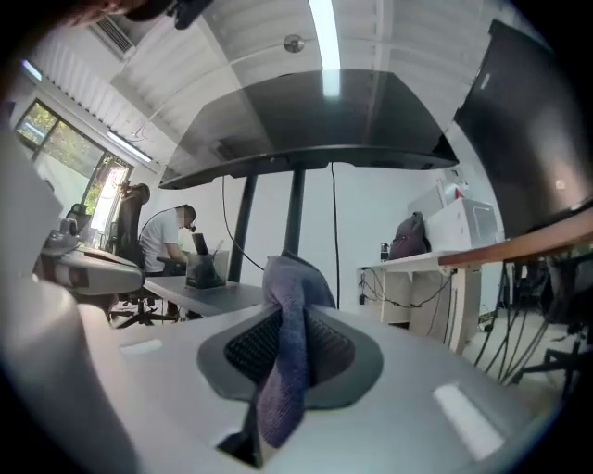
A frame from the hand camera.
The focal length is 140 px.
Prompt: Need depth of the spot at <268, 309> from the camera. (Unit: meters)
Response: Maybe 0.089 meters.

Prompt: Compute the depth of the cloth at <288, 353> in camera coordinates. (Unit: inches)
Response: Close to 3.2 inches.

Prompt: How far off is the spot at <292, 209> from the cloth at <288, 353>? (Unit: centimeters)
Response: I'd say 42.2 centimeters.

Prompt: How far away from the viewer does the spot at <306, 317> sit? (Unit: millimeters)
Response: About 94 millimeters.

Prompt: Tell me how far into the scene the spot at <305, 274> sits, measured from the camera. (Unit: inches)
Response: Roughly 4.5 inches from the viewpoint.

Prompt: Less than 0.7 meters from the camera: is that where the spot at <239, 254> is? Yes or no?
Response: Yes.

